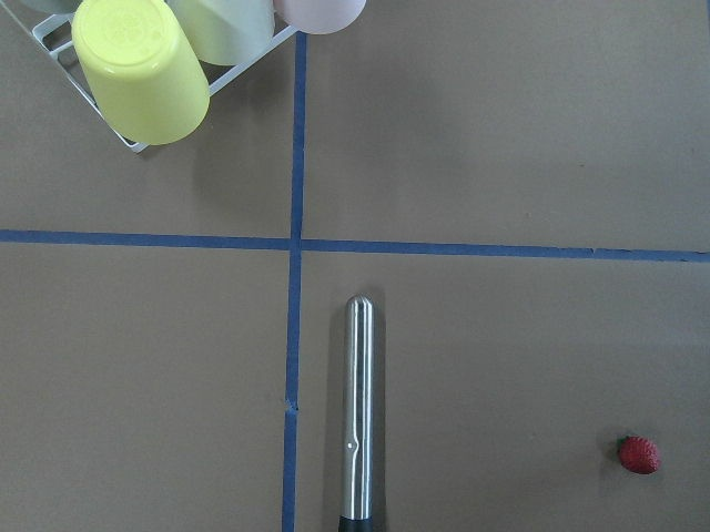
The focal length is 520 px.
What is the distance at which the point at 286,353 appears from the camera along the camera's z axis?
427mm

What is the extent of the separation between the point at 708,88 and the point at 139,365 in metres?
0.577

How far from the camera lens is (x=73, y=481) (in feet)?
1.315

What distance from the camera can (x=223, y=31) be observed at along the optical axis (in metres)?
0.339

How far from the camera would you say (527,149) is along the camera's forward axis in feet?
1.534

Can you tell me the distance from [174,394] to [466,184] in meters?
0.304

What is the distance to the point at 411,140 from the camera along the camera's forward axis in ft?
1.502

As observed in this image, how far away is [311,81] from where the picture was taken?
17.89 inches

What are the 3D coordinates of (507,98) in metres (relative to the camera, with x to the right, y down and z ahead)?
(0.139, -0.156, 0.471)

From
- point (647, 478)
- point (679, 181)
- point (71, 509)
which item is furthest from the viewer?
point (679, 181)

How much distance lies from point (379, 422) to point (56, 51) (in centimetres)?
40.9

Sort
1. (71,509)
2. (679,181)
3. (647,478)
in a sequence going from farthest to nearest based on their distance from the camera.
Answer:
(679,181), (647,478), (71,509)

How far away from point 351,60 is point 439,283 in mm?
213

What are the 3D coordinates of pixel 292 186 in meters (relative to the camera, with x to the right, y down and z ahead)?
(-0.054, -0.071, 0.443)

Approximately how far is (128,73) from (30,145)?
7.81 inches

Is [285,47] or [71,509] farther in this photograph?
[285,47]

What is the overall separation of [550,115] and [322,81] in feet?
0.691

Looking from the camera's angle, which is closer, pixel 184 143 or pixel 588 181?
pixel 184 143

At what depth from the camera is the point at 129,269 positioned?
0.422 meters

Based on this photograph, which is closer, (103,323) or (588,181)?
(103,323)

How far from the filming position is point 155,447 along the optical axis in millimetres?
410

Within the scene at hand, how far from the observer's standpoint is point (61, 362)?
40.9 centimetres

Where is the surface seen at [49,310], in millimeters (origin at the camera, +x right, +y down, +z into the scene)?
(-245, 34, 413)
